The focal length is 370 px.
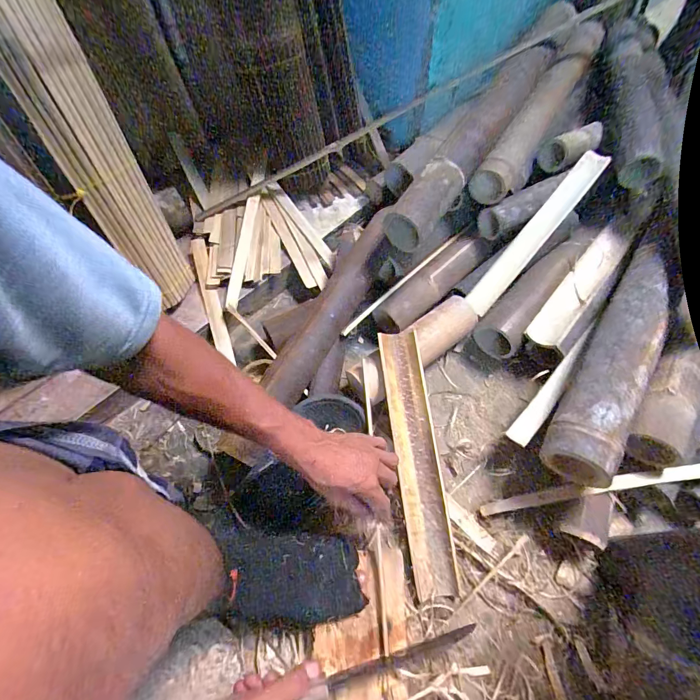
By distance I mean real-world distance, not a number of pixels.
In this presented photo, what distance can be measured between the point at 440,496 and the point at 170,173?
2.462ft

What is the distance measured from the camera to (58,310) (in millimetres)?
231

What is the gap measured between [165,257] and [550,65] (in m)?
0.78

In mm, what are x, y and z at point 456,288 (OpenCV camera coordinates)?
(196, -114, 688)

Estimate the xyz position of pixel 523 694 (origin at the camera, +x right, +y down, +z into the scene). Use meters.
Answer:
(0.203, 0.403, 0.437)

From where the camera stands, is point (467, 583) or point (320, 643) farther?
point (467, 583)

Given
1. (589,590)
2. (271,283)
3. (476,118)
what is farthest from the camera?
(476,118)

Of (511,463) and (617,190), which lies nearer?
(511,463)

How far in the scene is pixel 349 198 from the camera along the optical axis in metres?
0.77

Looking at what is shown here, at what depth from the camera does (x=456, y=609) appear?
484mm

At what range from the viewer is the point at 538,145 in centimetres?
69.0

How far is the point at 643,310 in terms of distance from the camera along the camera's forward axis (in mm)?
525

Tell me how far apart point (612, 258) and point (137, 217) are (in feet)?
2.54

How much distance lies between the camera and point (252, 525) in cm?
52.9

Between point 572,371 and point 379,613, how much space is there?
0.42 metres

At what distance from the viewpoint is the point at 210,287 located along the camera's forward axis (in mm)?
661

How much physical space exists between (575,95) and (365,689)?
1040 mm

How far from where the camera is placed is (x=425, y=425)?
550mm

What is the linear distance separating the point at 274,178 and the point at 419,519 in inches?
24.83

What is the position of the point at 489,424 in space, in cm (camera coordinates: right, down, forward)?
(22.6, 12.1, 60.8)

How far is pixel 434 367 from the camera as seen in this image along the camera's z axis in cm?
65.5

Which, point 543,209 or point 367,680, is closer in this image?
point 367,680

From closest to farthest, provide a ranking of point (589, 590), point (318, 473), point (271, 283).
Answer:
point (318, 473), point (589, 590), point (271, 283)
